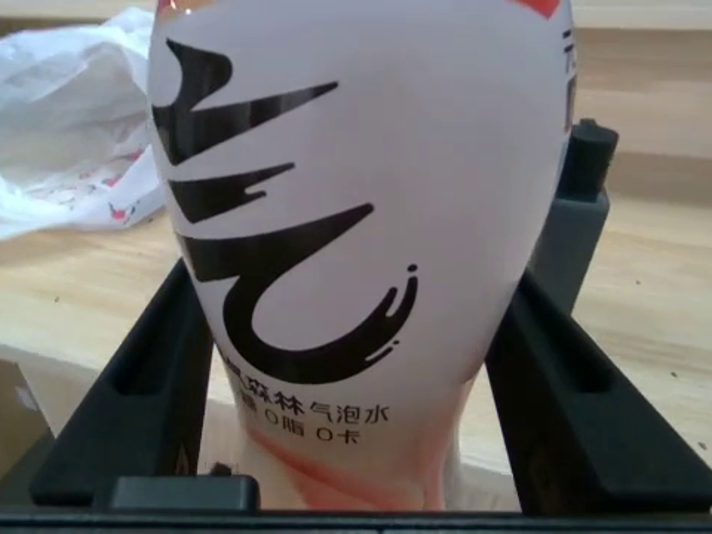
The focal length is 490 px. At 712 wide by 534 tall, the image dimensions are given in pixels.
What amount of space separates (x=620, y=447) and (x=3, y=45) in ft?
2.393

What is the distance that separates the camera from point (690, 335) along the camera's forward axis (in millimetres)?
383

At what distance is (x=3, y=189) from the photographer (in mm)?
492

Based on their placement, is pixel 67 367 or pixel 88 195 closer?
pixel 67 367

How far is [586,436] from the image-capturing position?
0.077 metres

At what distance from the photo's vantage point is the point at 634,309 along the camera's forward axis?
40.6 cm

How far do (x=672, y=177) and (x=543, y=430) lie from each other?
60.7cm

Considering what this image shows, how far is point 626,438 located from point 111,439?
0.254 feet

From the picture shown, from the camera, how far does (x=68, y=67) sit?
1.919ft

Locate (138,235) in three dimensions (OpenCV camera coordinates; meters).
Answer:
(-0.225, -0.033, 0.480)

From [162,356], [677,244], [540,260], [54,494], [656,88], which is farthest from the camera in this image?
[656,88]

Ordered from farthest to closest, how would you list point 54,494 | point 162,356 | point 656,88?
point 656,88
point 162,356
point 54,494

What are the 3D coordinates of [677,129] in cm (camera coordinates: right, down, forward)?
(38.0, -16.4, 61.5)

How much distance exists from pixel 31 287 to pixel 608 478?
1.549 ft

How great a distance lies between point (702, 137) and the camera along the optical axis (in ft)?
2.015

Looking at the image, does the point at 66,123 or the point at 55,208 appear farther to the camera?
the point at 66,123

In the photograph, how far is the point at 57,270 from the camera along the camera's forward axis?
432 mm

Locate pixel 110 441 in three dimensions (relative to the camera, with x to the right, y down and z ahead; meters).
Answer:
(-0.037, 0.026, 0.069)

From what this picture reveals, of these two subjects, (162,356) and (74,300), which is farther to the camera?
(74,300)

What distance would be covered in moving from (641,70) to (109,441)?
0.677 meters

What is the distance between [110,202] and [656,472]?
1.623ft

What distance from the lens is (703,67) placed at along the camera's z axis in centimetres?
56.9

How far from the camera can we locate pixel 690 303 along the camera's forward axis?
1.352 ft
